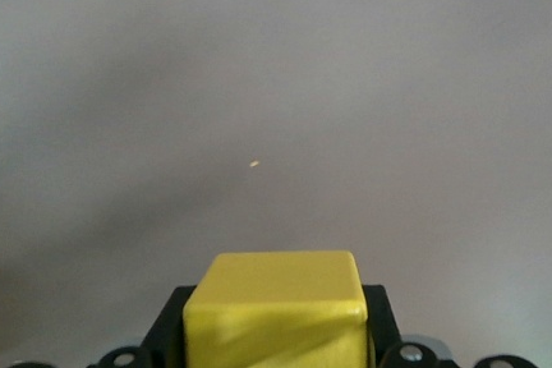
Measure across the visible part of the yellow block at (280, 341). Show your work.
Actual size ≈ 4.8 cm
Opposite edges: (185, 344), (371, 340)
Apparent size = sqrt((371 - 185)^2 + (344 - 340)^2) = 186 px
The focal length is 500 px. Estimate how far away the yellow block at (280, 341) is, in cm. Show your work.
Distance = focal length * actual size / apparent size = 500 * 4.8 / 186 = 12.9 cm
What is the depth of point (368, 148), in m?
0.469
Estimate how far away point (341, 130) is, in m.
0.459
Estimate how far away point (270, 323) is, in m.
0.123
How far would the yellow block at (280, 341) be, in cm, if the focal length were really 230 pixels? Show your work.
Distance = focal length * actual size / apparent size = 230 * 4.8 / 186 = 5.9 cm
